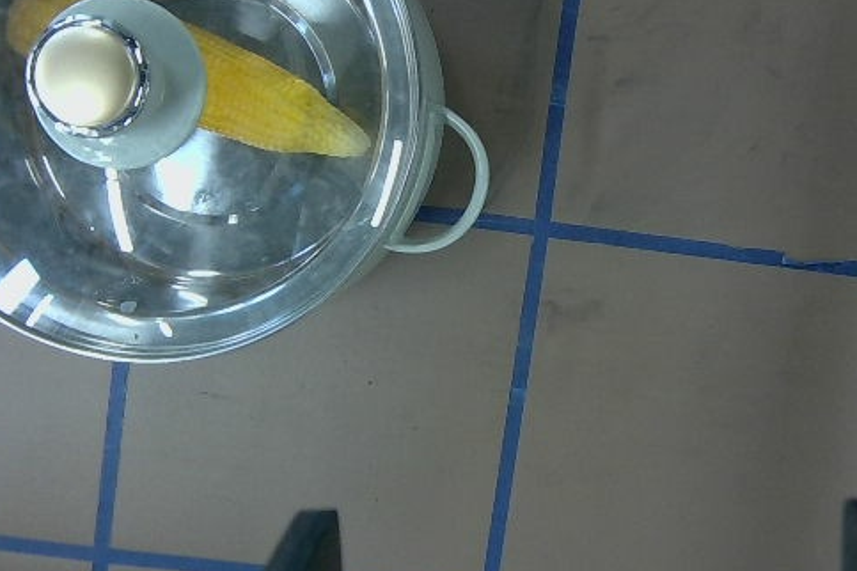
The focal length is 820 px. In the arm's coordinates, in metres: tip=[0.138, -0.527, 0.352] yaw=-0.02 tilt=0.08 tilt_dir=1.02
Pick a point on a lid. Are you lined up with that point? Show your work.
Lid: pixel (291, 238)
Going straight down, the gripper lands at: (523, 297)
Error right in the picture ≈ -0.122 m
Error up in the picture ≈ 0.043 m
Picture right, in the arm's axes = (cos(yaw), sin(yaw)) = (cos(-0.02), sin(-0.02)) = (1.000, -0.020)
Picture up, in the arm's axes = (-sin(yaw), cos(yaw)) = (0.020, 1.000)
Move = error right · picture right + error up · picture up = -0.122 · (1.000, -0.020) + 0.043 · (0.020, 1.000) = (-0.121, 0.045) m
Goal = tip + move = (0.138, -0.527) + (-0.121, 0.045) = (0.017, -0.482) m
Distance to move = √((-0.121)² + 0.045²) = 0.129 m
Lined up (within 0.02 m)? 0.129 ≥ 0.02, so no
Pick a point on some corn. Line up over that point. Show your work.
Corn: pixel (263, 100)
Going straight down, the gripper lands at: (523, 297)
Error right in the picture ≈ -0.130 m
Error up in the picture ≈ 0.112 m
Picture right, in the arm's axes = (cos(yaw), sin(yaw)) = (cos(-0.02), sin(-0.02)) = (1.000, -0.020)
Picture up, in the arm's axes = (-sin(yaw), cos(yaw)) = (0.020, 1.000)
Move = error right · picture right + error up · picture up = -0.130 · (1.000, -0.020) + 0.112 · (0.020, 1.000) = (-0.128, 0.115) m
Goal = tip + move = (0.138, -0.527) + (-0.128, 0.115) = (0.010, -0.412) m
Distance to move = √((-0.128)² + 0.115²) = 0.172 m
Already lined up (within 0.02 m)? 0.172 ≥ 0.02, so no
